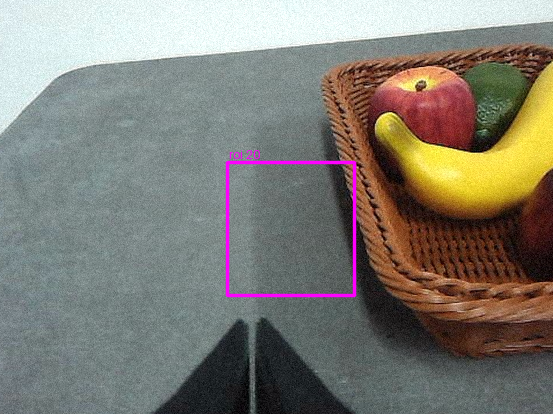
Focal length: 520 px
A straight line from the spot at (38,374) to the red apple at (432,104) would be 27.0 cm long.
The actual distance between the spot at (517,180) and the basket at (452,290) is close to 12.8 cm.
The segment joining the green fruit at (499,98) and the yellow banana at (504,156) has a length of 7.3 cm.
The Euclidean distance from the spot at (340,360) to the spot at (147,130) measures 33.3 cm.
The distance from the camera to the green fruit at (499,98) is 36.6 cm.
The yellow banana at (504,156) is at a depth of 31.1 cm.
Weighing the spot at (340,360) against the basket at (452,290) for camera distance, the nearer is the basket at (452,290).
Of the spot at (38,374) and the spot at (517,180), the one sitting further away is the spot at (517,180).
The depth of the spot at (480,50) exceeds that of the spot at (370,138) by 7.2 cm.
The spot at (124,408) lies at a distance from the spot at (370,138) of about 22.7 cm.
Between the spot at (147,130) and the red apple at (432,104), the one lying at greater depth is the spot at (147,130).
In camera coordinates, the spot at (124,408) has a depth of 24.2 cm.
